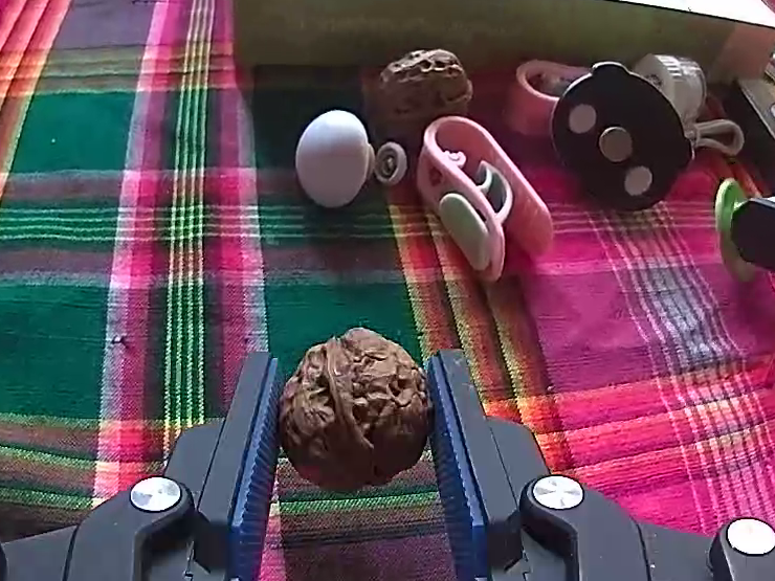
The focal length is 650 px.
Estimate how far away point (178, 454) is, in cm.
8.6
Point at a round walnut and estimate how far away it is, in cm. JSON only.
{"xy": [355, 412], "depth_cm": 9.9}
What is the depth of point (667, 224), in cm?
19.1
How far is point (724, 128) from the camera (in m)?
0.218
